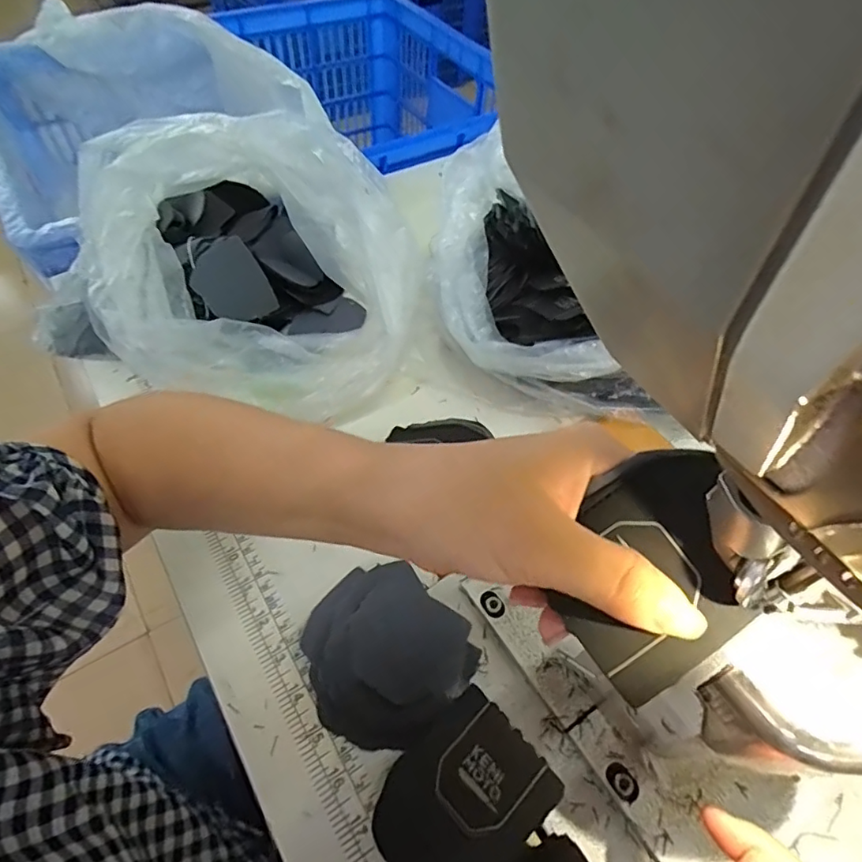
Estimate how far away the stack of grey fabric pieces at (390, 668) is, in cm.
32.7
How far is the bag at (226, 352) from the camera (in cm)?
43.0
